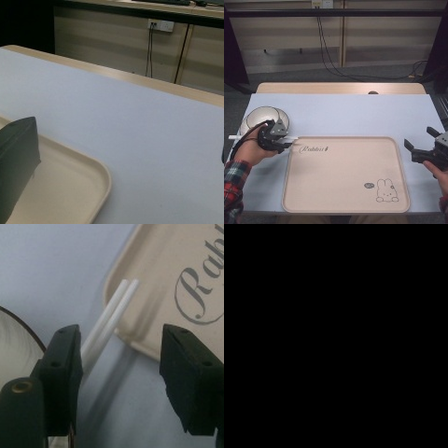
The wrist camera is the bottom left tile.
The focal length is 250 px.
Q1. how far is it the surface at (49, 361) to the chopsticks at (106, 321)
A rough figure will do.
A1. Roughly 5 centimetres

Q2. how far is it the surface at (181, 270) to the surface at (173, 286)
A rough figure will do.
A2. Roughly 1 centimetre

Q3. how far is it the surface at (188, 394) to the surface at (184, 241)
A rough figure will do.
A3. Roughly 11 centimetres

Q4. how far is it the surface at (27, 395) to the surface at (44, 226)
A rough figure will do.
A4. Roughly 17 centimetres

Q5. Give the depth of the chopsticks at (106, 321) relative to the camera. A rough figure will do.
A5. Roughly 12 centimetres

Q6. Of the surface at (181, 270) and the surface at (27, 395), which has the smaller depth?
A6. The surface at (27, 395)

